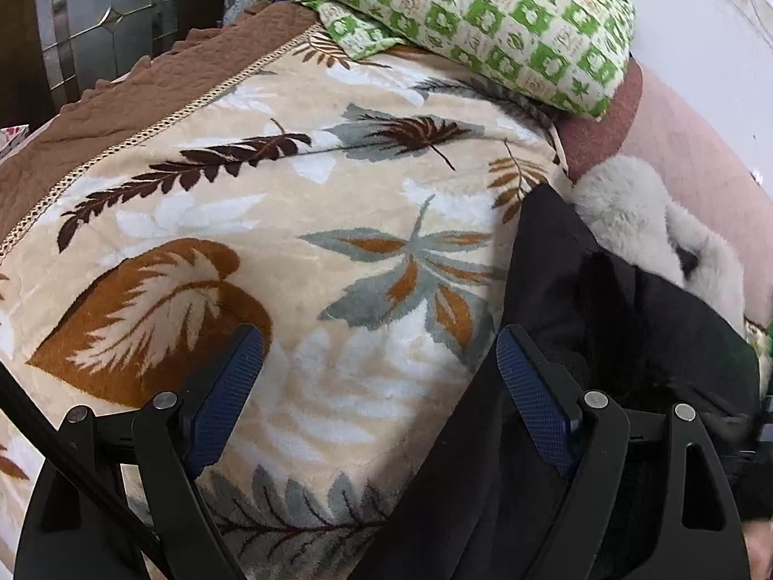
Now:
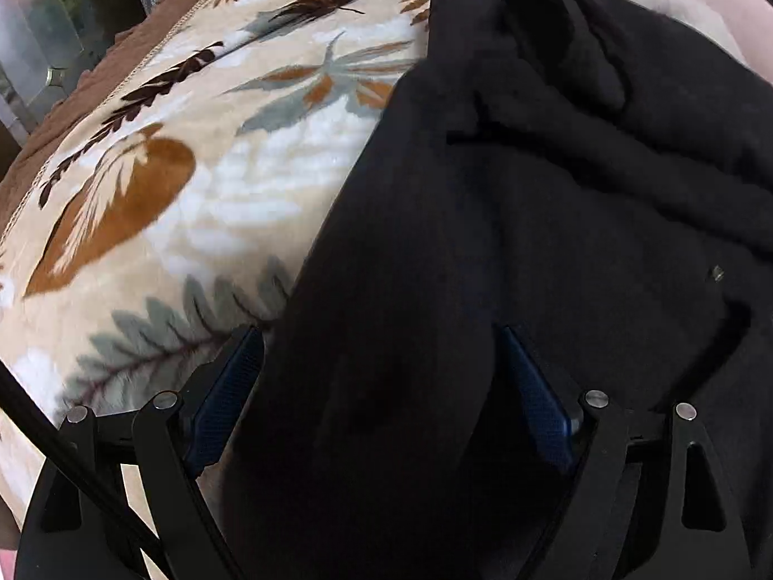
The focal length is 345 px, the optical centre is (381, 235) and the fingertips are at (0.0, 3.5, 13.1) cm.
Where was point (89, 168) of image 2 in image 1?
[128, 235]
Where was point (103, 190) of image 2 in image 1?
[162, 323]
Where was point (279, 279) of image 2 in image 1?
[346, 495]
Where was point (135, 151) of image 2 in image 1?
[206, 292]
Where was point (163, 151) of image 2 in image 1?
[239, 310]
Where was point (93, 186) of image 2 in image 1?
[145, 299]
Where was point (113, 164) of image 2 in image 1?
[177, 293]
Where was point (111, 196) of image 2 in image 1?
[173, 342]
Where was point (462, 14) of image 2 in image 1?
[551, 262]
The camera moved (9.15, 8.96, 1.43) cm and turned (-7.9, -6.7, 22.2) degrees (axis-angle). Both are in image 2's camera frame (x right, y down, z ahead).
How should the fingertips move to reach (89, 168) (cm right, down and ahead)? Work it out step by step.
In image 1: (128, 235)
Lens distortion: too large to triangulate
Estimated depth ≈ 19.9 cm
Right of the camera ≈ -23.6 cm
Down from the camera ≈ -5.4 cm
From the fingertips = (right, down, depth) − fingertips = (-23.6, -5.4, 19.9) − (0.0, 3.5, 13.1) = (-23.6, -8.9, 6.8) cm
If I closed now, would that point be between the fingertips? no
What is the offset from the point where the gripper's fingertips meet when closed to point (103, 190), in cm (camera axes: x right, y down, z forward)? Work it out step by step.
In image 1: (162, 323)
Lens distortion: too large to triangulate
Estimated depth ≈ 15.6 cm
Right of the camera ≈ -16.7 cm
Down from the camera ≈ -2.7 cm
From the fingertips = (right, down, depth) − fingertips = (-16.7, -2.7, 15.6) − (0.0, 3.5, 13.1) = (-16.7, -6.2, 2.5) cm
If I closed now, would that point be between the fingertips? no
